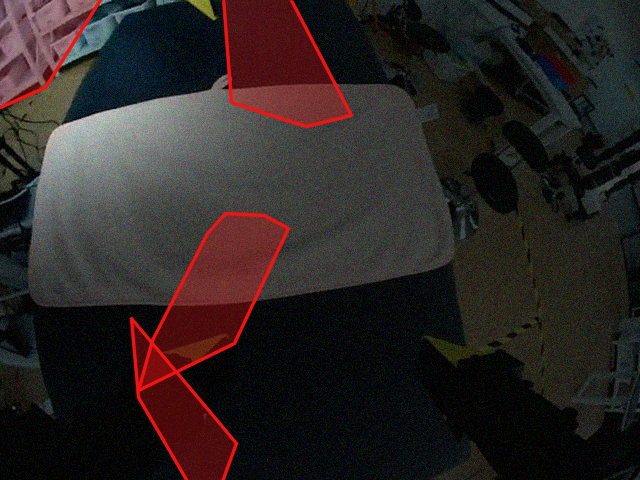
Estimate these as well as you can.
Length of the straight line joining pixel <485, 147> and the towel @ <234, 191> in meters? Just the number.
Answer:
1.82
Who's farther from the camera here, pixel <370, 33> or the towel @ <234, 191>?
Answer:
pixel <370, 33>
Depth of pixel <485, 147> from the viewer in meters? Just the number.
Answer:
1.51
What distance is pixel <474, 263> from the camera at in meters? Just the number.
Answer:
1.24
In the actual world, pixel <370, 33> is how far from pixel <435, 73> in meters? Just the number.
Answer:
0.63
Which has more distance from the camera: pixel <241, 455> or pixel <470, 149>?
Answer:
pixel <470, 149>
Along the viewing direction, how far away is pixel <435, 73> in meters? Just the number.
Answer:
1.61
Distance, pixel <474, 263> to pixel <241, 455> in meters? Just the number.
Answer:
1.37
